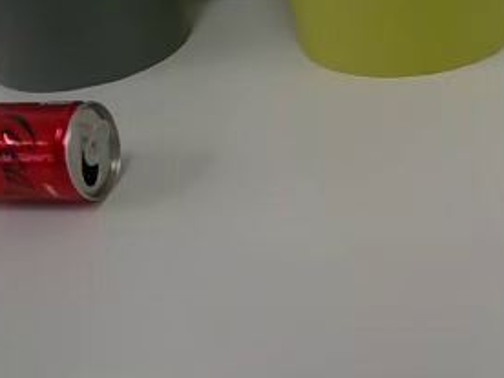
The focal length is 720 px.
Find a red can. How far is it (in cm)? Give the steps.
Position in the image: (68, 150)
Edges: (10, 103), (10, 199)
Size in pixels = 199 - 103 = 96 px
Physical size ~ 5.1 cm
Depth = focal length * physical size / size in pixels = 720 * 5.1 / 96 = 38.2 cm
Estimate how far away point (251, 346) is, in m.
0.29
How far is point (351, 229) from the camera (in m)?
0.34
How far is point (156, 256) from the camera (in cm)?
34.2
